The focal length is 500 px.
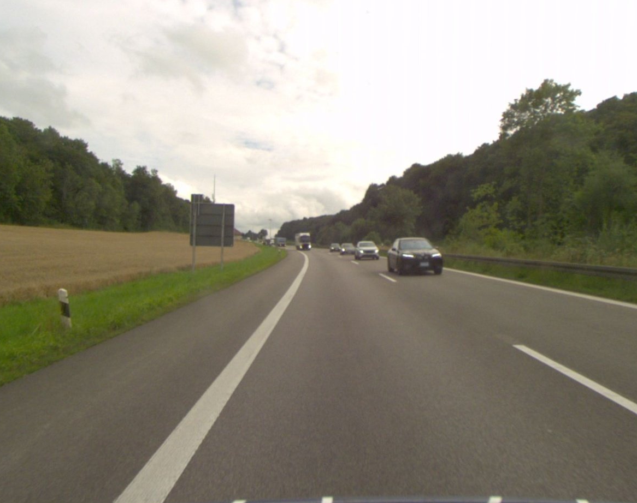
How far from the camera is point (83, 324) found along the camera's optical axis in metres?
10.1

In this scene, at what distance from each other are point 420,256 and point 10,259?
2167 cm

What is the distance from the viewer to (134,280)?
2595 centimetres

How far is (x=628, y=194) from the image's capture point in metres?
37.4

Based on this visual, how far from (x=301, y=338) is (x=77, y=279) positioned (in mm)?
15660

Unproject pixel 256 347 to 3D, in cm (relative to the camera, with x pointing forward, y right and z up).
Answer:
(823, -99, -157)

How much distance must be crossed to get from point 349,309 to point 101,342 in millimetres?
5787

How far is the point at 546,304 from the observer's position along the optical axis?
12.1 meters

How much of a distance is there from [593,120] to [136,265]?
45.2 metres

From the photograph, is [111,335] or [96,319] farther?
[96,319]

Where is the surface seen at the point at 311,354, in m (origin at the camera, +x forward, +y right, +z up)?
(7.56, -0.07, -1.57)

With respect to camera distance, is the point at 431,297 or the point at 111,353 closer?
the point at 111,353

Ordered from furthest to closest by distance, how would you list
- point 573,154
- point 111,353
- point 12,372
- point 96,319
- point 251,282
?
1. point 573,154
2. point 251,282
3. point 96,319
4. point 111,353
5. point 12,372

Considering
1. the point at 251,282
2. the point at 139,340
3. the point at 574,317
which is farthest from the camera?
the point at 251,282

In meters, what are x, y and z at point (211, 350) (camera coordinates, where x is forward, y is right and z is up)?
(8.06, -1.69, -1.59)

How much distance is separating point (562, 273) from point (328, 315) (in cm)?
835

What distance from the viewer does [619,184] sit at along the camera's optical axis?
36676 millimetres

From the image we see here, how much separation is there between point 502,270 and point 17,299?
17613 millimetres

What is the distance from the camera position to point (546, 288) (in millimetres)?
15442

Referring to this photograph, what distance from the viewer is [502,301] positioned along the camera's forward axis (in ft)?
41.5

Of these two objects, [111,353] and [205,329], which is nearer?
[111,353]

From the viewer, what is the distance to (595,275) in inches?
539

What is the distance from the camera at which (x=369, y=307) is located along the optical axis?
12.6 metres
